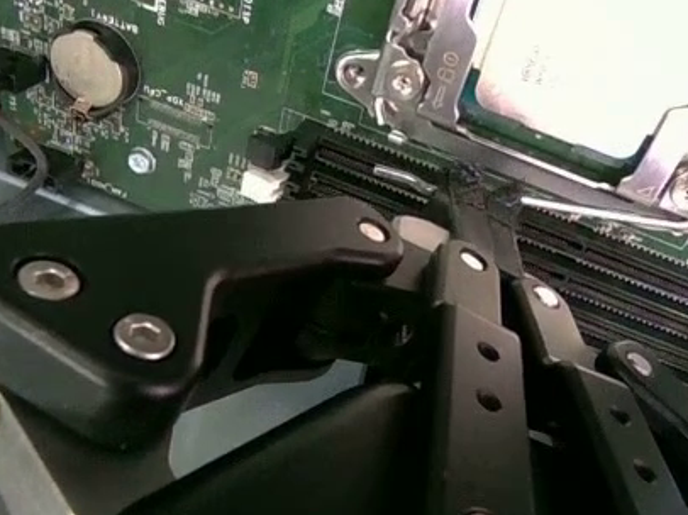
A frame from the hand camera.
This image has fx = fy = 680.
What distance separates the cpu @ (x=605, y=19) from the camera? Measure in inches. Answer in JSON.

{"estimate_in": 5.1}

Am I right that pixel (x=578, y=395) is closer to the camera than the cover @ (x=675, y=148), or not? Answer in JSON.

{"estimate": true}

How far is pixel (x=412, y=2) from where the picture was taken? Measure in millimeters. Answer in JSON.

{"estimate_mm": 142}

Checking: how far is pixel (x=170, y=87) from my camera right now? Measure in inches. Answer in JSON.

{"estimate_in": 7.1}

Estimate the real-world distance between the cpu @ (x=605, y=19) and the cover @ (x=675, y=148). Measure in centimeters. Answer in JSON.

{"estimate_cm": 3.2}

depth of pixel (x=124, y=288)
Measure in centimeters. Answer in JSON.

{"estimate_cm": 7.9}

